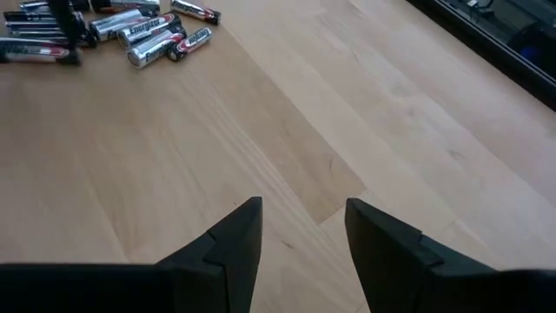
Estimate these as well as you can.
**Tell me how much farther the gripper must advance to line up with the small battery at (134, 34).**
12.6 cm

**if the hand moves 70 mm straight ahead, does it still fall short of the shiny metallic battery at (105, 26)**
yes

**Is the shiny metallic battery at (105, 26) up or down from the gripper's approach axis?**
up

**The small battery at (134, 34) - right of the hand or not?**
no

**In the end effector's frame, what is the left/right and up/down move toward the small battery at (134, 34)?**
left: 11.7 cm, up: 6.8 cm

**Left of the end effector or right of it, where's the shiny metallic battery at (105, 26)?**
left

